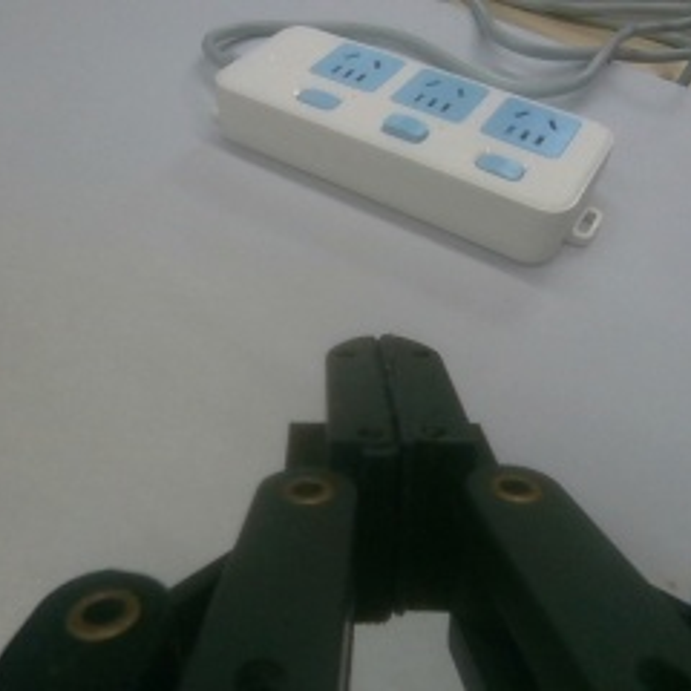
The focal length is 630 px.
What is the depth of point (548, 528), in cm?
6.4
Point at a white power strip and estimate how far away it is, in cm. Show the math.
Pixel: (476, 159)
Edges: (220, 75), (585, 201)
Size in the image = sqrt((585 - 220)^2 + (201 - 75)^2) = 386 px
Real size ≈ 16.4 cm
Depth = focal length * real size / size in the image = 630 * 16.4 / 386 = 26.8 cm
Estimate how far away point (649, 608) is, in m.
0.052
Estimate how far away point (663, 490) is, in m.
0.192
